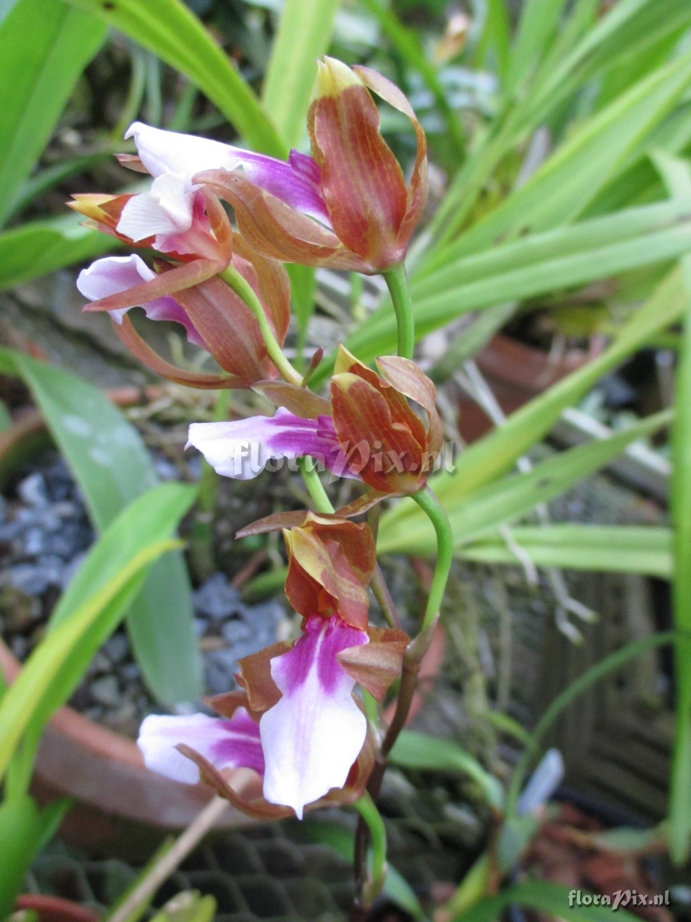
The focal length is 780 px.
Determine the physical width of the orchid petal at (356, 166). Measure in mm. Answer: My estimate is 9 millimetres.
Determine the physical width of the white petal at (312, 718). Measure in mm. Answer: My estimate is 13 millimetres.
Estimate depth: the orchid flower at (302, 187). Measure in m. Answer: That's 0.103 metres.
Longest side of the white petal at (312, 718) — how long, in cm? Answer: I'd put the white petal at (312, 718) at 2.5 centimetres.
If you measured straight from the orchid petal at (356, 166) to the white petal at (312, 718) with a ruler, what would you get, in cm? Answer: Estimated: 6.9 centimetres.
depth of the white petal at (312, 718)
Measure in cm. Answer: The camera is 9.5 centimetres from the white petal at (312, 718).
